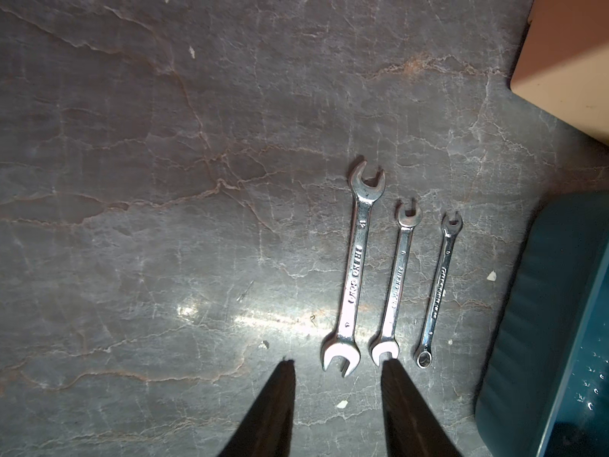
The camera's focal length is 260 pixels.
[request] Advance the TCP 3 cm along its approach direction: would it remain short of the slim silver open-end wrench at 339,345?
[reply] Yep
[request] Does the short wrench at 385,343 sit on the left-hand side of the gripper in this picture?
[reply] Nope
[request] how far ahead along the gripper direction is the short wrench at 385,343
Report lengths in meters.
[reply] 0.078 m
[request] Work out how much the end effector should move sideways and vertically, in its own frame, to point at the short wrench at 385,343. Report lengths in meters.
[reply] 0.036 m to the right / 0.080 m down
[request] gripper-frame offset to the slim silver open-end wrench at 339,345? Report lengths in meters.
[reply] 0.001 m to the right / 0.076 m down / 0.074 m forward
